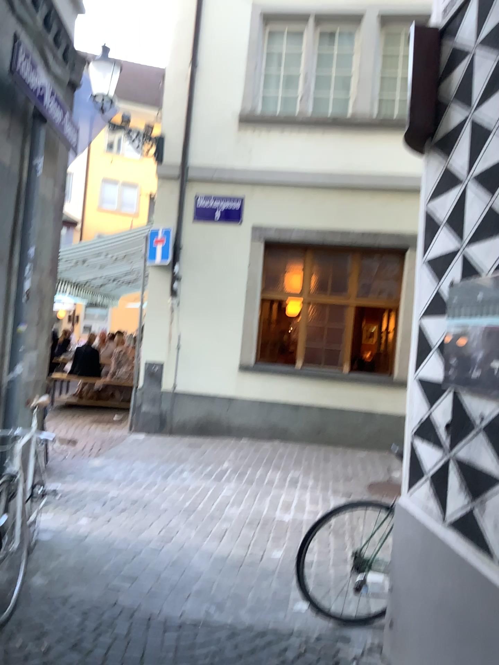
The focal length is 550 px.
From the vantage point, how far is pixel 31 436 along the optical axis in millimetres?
2818

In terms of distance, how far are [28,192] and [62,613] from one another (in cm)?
233

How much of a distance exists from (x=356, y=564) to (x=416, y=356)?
1.46 m

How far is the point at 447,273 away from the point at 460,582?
1139mm

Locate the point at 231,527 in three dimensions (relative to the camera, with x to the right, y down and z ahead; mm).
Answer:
(-133, 1556, 4258)

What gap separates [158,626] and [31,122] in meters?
2.87

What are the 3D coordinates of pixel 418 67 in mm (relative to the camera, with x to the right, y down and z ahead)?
(797, -1209, 2594)

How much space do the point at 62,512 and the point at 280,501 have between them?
1.82m

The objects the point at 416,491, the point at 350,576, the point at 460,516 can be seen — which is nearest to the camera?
the point at 460,516

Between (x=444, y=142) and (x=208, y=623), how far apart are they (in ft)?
8.24

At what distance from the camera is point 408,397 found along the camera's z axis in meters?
2.53

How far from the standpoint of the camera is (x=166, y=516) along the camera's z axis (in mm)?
4363

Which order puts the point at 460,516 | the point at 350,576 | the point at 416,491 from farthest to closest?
the point at 350,576, the point at 416,491, the point at 460,516

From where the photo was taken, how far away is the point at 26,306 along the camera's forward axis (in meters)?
3.30

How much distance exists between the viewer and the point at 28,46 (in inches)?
117

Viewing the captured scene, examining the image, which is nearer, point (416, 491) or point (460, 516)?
point (460, 516)

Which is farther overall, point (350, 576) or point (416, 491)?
point (350, 576)

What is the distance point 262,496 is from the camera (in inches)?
195

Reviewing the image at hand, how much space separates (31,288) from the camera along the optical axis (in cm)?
337

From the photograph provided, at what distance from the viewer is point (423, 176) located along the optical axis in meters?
2.58

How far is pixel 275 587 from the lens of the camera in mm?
3248

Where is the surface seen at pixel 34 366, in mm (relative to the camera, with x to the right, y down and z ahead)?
(-1354, 259, 3488)
